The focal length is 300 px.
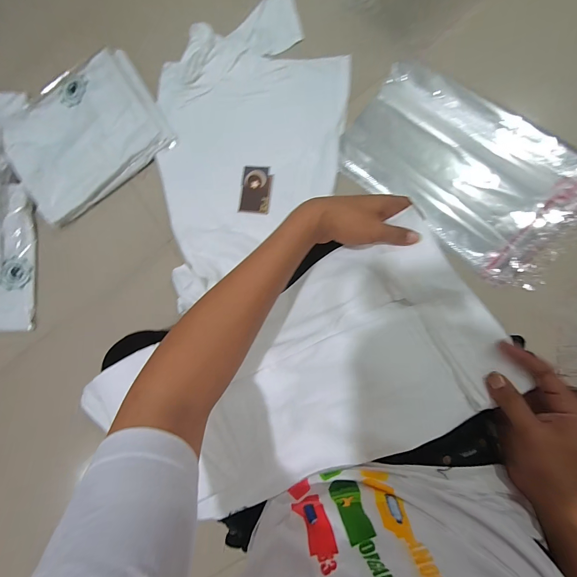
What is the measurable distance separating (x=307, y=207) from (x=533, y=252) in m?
0.439

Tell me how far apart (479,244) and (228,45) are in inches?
24.63

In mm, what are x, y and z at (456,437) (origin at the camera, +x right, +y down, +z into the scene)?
(184, 165, 347)

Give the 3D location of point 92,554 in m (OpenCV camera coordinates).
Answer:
(-0.114, 0.154, 0.166)

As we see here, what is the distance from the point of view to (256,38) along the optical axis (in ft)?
2.044

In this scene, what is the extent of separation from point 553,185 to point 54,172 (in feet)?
3.154

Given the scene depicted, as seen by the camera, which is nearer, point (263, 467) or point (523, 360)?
point (523, 360)

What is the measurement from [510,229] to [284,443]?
513mm

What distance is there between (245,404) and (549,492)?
33.4cm

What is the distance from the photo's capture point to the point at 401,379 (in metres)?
0.365

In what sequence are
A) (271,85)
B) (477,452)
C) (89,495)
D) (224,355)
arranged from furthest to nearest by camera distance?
(271,85) > (477,452) > (224,355) > (89,495)

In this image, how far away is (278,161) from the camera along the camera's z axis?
0.609 m

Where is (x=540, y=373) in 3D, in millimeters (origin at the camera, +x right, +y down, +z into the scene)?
(272, 93, 349)

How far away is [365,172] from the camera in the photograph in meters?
0.576

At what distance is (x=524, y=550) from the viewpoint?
0.949 ft

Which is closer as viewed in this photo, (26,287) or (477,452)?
(477,452)

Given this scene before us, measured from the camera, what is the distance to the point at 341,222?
0.351 metres

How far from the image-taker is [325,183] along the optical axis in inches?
23.30

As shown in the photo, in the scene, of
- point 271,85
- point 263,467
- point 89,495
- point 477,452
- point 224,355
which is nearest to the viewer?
point 89,495

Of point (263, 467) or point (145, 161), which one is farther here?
point (145, 161)

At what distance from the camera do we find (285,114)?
24.15 inches

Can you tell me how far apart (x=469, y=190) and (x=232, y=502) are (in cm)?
64.3

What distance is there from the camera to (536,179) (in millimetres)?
555
